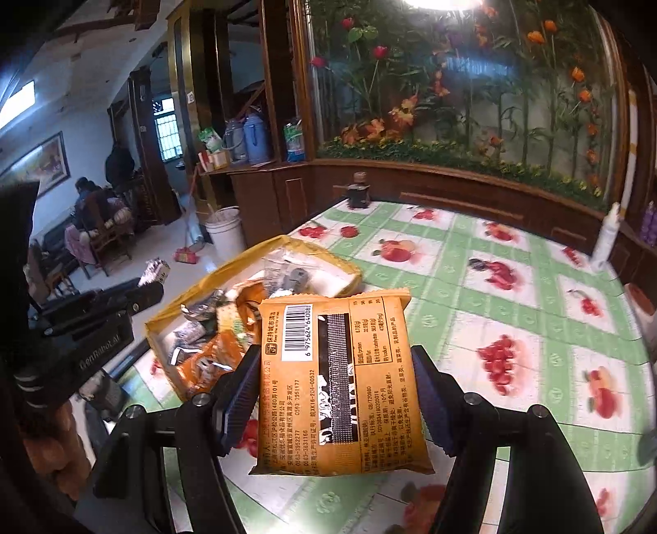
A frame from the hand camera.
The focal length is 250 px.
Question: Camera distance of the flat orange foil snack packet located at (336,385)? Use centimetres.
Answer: 10.0

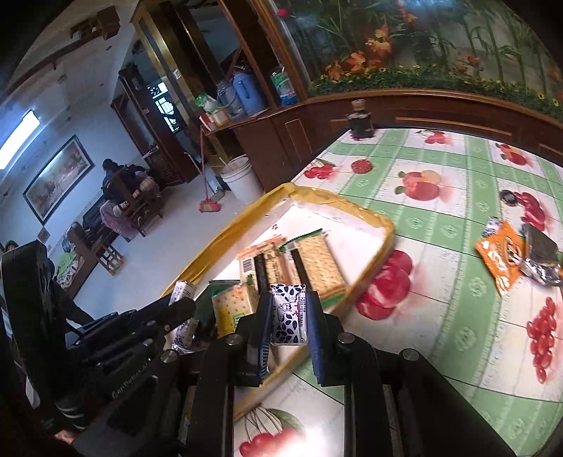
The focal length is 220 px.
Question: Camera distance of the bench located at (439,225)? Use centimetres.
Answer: 22.3

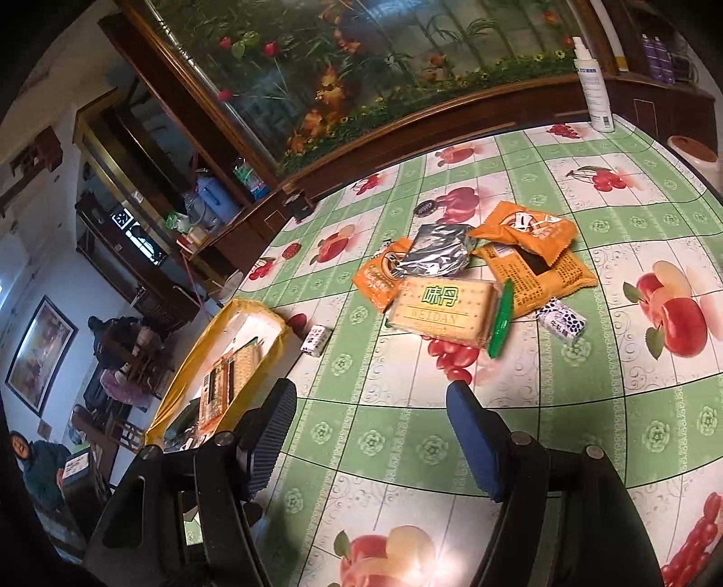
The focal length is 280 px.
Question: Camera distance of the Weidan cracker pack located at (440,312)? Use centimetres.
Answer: 20.6

